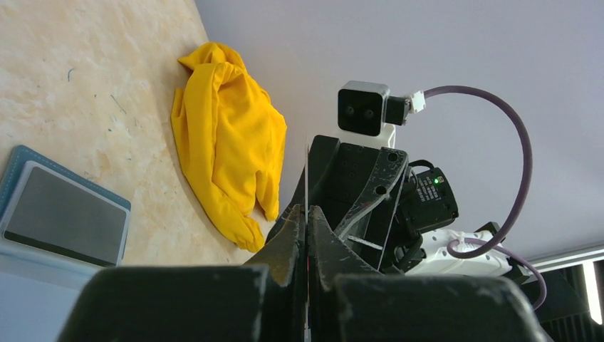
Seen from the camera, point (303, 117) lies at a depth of 29.2 inches.
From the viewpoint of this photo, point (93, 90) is 11.9 inches away.
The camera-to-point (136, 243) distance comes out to 11.7 inches.
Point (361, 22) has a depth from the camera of 26.5 inches.
